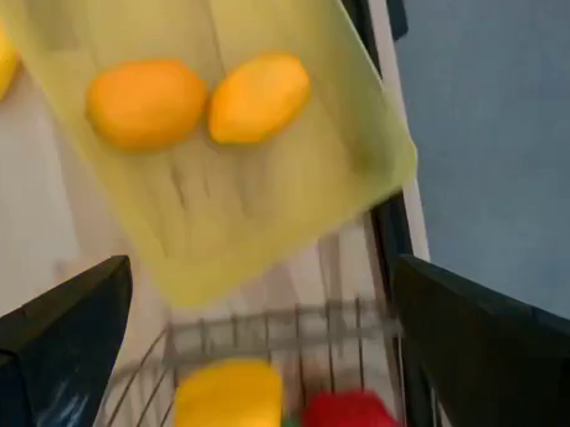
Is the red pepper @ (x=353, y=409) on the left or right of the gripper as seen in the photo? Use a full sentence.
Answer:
In this image, the red pepper @ (x=353, y=409) sits on the gripper's right.
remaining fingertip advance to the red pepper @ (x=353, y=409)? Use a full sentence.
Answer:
To be level with the red pepper @ (x=353, y=409), the gripper must still advance 11.4 cm.
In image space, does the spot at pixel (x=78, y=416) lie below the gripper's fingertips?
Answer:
Yes.
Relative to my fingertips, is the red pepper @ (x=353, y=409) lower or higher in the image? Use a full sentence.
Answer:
The red pepper @ (x=353, y=409) is lower in the image.
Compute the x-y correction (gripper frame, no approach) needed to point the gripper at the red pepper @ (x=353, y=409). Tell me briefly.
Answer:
Go 7.7 cm right and 17.2 cm down.
